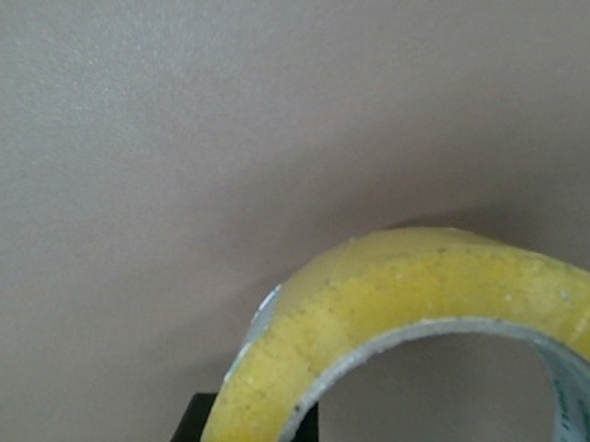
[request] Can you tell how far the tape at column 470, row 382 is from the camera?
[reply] Roughly 21.2 centimetres.
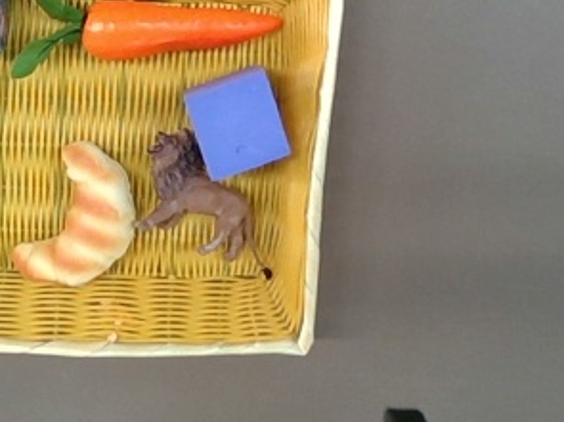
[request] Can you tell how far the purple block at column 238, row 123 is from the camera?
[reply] Roughly 50.4 centimetres.
